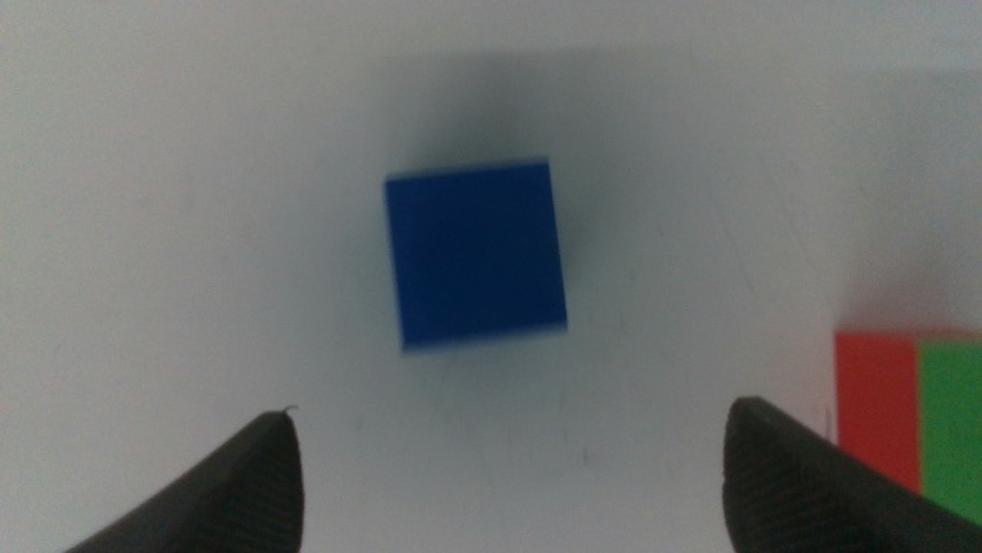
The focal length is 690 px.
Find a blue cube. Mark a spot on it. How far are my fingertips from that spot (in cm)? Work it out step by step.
Where the fingertips would meet: pixel (520, 447), depth ~ 11.9 cm
Blue cube: pixel (474, 254), depth ~ 20.1 cm
Forward = object depth - fingertip depth = 20.1 - 11.9 = 8.2 cm
Right of the fingertips ~ -1.1 cm
Down from the fingertips ~ -3.6 cm
Straight-line distance = sqrt(forward**2 + right**2 + down**2) = sqrt(8.2**2 + (-1.1)**2 + (-3.6)**2) = 9.0 cm
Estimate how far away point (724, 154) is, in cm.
25.8
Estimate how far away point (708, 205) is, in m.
0.258
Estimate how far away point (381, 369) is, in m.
0.250
